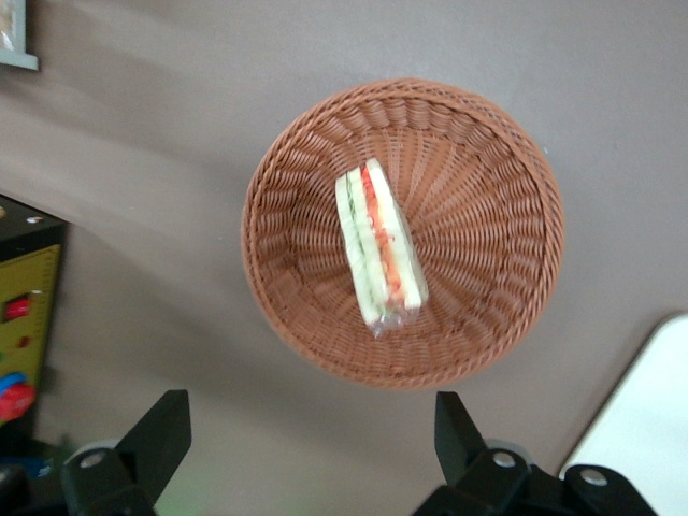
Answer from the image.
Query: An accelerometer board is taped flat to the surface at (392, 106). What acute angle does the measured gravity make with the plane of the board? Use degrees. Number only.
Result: 30
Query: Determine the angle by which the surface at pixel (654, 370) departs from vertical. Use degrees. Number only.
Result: 89
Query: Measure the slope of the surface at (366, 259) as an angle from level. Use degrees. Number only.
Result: 45
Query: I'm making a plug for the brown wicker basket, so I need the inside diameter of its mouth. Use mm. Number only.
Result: 275
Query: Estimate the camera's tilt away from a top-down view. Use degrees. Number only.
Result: 18
